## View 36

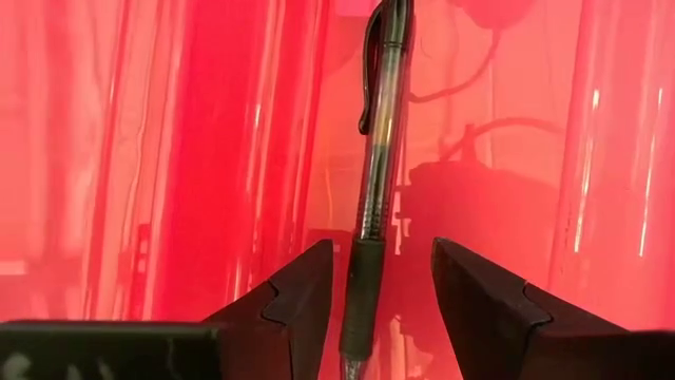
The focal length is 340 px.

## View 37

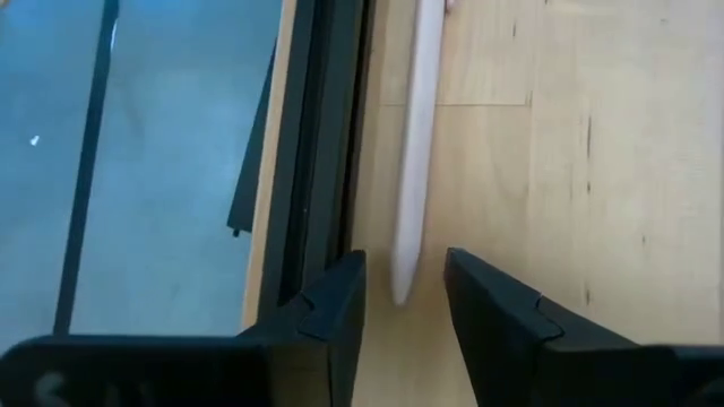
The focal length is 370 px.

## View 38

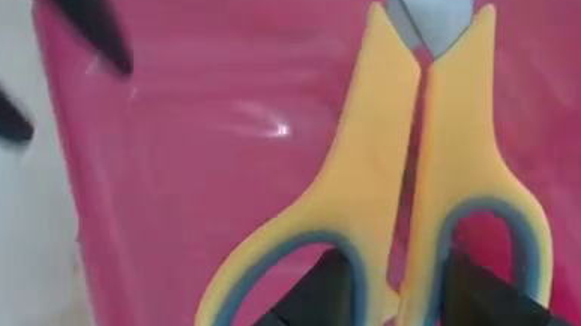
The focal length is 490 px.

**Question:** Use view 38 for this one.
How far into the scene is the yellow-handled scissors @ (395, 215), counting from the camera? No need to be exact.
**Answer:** The picture puts the yellow-handled scissors @ (395, 215) at a depth of 97 mm.

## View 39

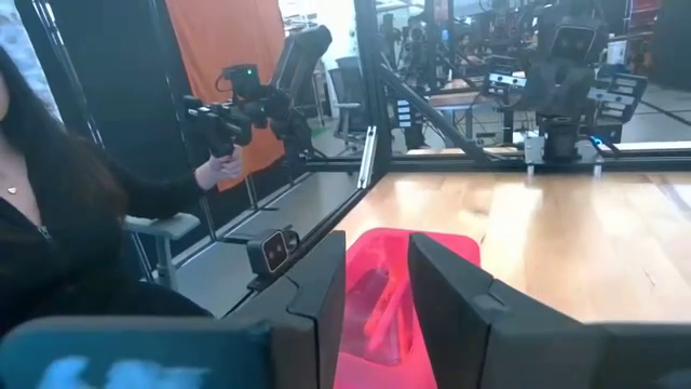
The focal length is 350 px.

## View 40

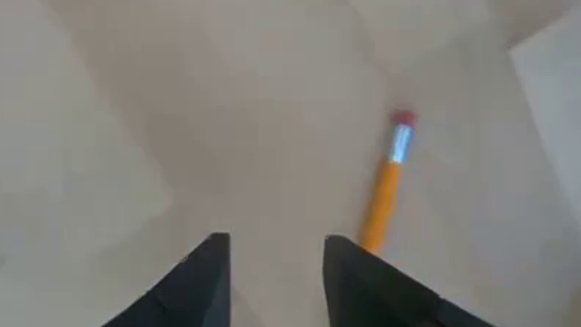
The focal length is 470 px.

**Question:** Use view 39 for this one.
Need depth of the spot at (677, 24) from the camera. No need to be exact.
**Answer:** The estimated depth of the spot at (677, 24) from the camera is 3638 mm.

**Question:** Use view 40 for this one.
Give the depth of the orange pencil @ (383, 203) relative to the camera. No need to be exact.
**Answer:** The estimated depth of the orange pencil @ (383, 203) from the camera is 197 mm.

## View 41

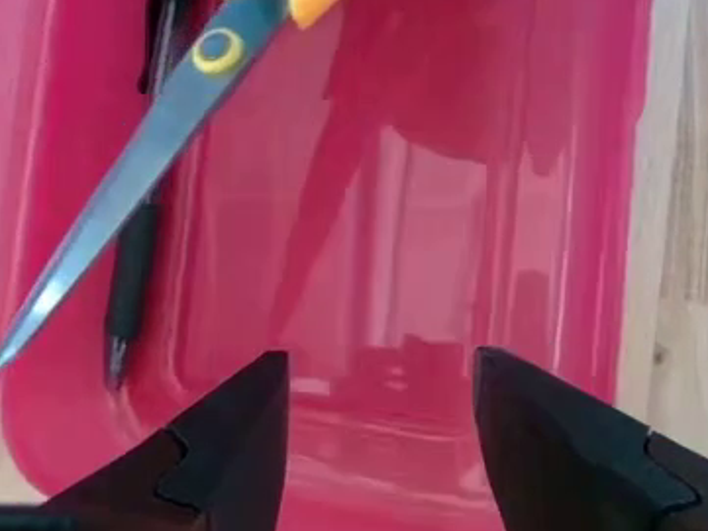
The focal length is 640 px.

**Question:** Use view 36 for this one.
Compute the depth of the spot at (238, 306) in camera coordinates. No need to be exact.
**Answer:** The range from the camera to the spot at (238, 306) is 64 mm.

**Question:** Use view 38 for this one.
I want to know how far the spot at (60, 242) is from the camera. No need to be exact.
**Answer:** The spot at (60, 242) lies at roughly 242 mm from the camera.

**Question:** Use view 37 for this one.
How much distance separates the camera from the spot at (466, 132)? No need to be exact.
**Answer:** The z-distance from the camera to the spot at (466, 132) is 111 mm.

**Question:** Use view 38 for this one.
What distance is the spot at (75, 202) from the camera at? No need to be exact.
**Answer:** The spot at (75, 202) has a depth from the camera of 248 mm.

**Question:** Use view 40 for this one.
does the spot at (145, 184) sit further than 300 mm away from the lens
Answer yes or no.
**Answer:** no

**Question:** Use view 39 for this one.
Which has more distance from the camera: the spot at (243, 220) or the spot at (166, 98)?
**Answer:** Depth comparison of the spot at (166, 98) and the spot at (243, 220): the farther is the spot at (243, 220).

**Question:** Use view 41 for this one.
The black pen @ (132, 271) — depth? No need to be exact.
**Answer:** The depth at the black pen @ (132, 271) is 182 mm.

